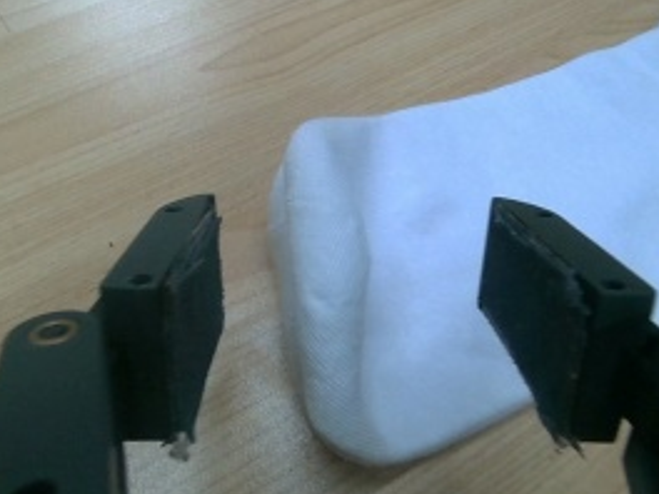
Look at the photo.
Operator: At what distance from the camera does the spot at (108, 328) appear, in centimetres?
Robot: 7.4 cm
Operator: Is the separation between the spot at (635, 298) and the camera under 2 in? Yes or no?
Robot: No
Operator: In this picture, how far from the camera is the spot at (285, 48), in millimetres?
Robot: 178 mm
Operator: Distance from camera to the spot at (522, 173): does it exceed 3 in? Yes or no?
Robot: Yes
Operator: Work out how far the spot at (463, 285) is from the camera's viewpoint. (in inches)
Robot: 5.4 in
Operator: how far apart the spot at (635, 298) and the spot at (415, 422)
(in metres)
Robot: 0.061 m
